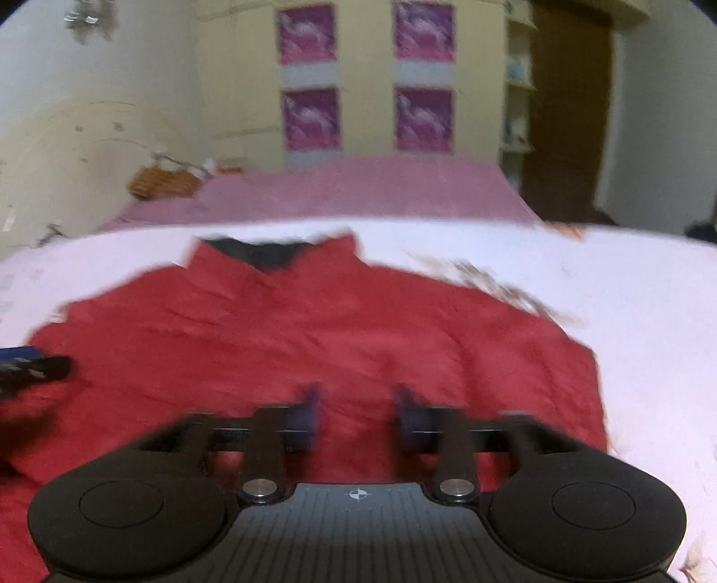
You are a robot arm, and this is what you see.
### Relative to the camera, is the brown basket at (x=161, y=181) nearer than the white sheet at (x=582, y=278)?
No.

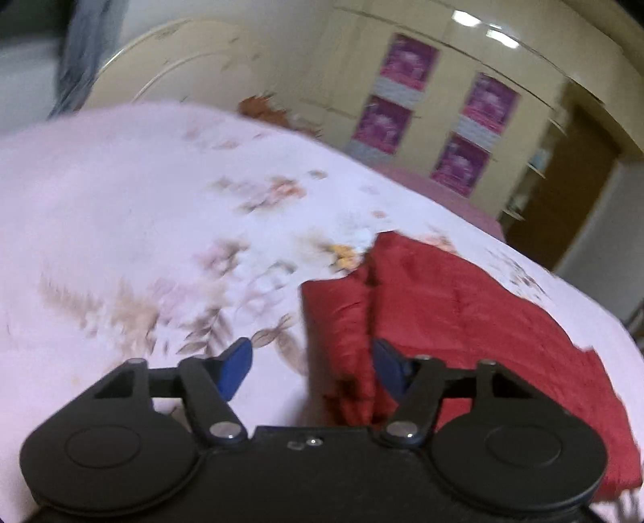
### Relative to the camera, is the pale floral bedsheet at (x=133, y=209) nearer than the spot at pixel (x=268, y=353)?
No.

